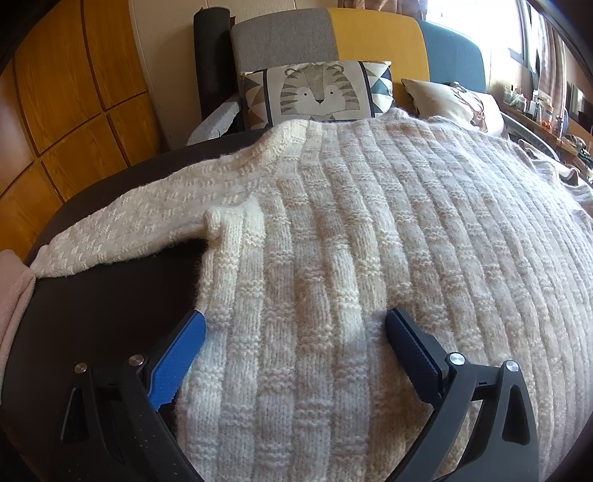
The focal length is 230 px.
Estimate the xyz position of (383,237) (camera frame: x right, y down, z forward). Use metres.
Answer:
(0.054, -0.005, 0.127)

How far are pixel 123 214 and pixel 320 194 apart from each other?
21.6cm

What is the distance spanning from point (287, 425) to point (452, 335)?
8.9 centimetres

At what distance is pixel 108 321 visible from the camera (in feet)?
0.436

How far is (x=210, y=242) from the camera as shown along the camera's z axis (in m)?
0.142

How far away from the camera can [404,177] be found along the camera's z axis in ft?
0.530

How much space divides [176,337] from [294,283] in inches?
2.59

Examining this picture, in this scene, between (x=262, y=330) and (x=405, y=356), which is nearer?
(x=405, y=356)

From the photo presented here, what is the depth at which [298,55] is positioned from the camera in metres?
0.593

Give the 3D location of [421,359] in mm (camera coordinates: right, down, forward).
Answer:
(48, 42, 66)

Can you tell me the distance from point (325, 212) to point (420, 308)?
8.5 cm

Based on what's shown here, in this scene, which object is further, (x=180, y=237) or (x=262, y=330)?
(x=180, y=237)

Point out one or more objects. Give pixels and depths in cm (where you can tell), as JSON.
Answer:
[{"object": "cream cable-knit sweater", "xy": [333, 230]}, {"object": "sofa", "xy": [374, 33]}, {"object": "dark round table", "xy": [103, 296], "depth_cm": 15.0}, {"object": "tiger-print cushion", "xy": [318, 92], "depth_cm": 58.4}]

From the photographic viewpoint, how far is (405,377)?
0.264 feet

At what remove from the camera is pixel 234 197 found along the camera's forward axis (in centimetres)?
18.1

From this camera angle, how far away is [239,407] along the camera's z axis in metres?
0.083

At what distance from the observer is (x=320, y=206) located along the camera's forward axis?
154 millimetres

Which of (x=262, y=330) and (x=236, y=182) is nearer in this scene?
(x=262, y=330)
